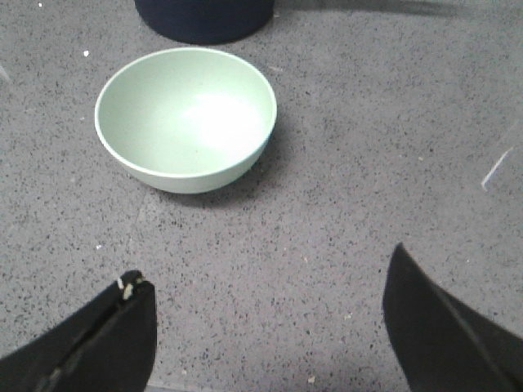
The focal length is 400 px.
(1) From the wrist camera view, is the round pale mint-green bowl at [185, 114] on the gripper's left side? Reply YES or NO.
Solution: YES
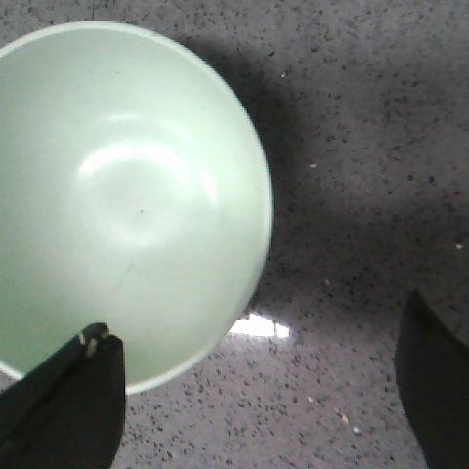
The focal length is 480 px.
(2) From the wrist camera view, is the round pale mint-green bowl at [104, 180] on the gripper's left side? Reply YES or NO.
Solution: YES
